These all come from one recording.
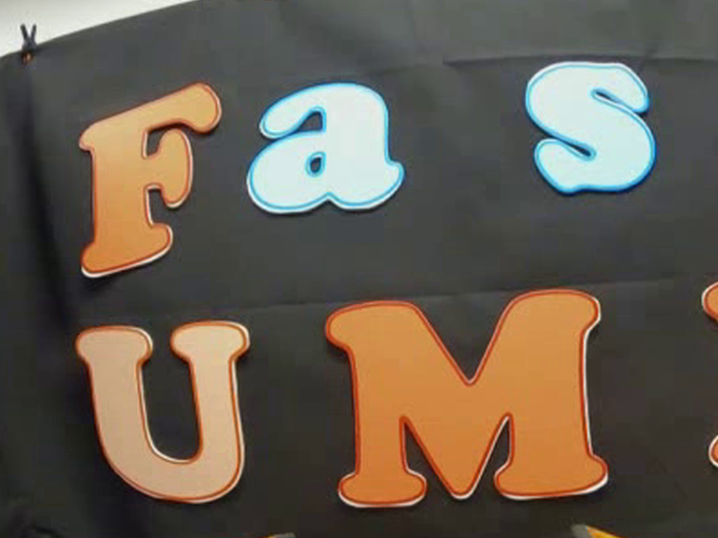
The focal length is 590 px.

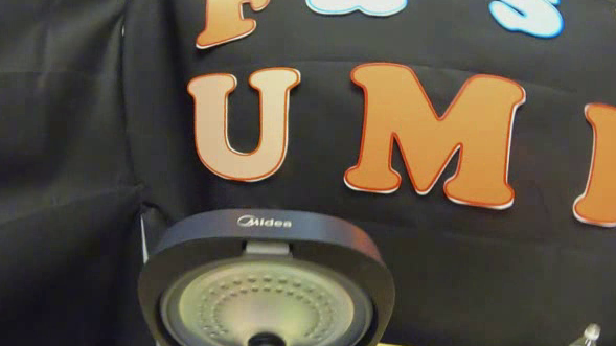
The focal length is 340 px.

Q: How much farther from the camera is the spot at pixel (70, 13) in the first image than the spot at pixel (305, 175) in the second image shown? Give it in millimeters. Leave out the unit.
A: 384
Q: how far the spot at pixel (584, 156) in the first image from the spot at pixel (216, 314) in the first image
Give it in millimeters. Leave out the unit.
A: 574
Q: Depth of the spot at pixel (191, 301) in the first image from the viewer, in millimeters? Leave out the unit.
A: 833
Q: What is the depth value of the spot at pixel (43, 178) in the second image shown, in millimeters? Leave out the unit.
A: 623
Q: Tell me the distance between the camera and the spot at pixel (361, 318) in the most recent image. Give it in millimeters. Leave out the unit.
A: 277
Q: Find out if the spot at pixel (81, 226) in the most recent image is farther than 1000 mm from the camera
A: No.
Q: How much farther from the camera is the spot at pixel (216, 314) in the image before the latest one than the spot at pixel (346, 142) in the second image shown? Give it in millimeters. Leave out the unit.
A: 114
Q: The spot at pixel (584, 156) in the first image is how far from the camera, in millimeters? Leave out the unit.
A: 731
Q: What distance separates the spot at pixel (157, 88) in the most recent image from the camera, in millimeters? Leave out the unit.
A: 920
